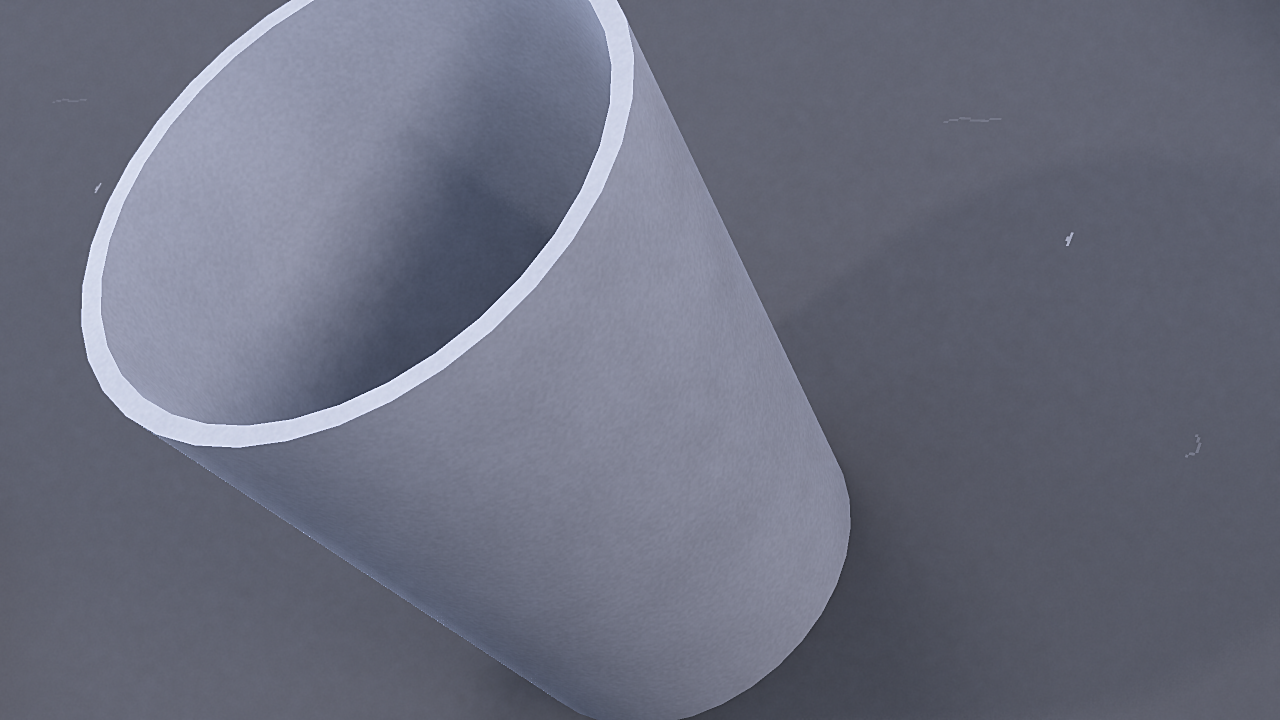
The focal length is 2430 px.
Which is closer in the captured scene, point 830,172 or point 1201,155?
point 1201,155

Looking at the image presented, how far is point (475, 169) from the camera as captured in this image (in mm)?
344

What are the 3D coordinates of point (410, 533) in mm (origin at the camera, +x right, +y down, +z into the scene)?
(-28, 21, 295)

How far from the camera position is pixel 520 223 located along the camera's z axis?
1.150 ft

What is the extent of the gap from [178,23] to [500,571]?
243 mm

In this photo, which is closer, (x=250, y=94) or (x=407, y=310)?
(x=250, y=94)

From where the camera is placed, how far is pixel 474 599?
31.2 centimetres

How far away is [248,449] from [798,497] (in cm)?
8.6

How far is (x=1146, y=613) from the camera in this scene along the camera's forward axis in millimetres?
320

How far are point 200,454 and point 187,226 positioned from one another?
4.9 cm

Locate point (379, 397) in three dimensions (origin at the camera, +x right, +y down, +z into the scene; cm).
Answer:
(-2.9, 0.4, 27.2)

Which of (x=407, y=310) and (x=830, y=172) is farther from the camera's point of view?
(x=830, y=172)

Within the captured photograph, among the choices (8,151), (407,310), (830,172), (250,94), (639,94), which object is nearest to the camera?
(639,94)

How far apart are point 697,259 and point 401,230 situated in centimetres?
6.3

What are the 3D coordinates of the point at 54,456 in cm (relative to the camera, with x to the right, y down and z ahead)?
(-10.8, 1.8, 44.7)

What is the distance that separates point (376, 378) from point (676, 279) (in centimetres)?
7.2

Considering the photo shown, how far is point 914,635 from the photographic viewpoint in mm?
335

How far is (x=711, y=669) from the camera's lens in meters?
0.34

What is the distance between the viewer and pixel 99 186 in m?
0.49

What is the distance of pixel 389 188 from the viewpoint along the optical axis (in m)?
0.34

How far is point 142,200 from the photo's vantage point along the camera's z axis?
32.0 centimetres

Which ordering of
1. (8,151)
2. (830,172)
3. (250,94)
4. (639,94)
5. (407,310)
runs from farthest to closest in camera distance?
(8,151) → (830,172) → (407,310) → (250,94) → (639,94)

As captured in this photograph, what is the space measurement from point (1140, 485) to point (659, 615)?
0.226 ft
